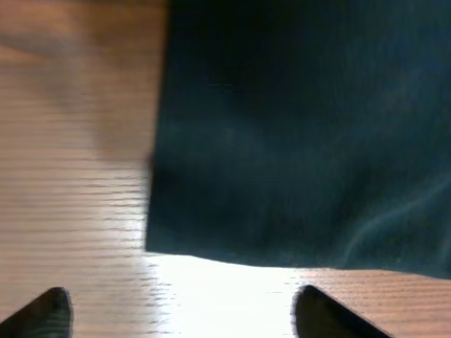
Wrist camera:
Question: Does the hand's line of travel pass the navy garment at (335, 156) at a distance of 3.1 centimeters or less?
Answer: nope

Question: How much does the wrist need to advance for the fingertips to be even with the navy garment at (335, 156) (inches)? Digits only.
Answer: 2.5

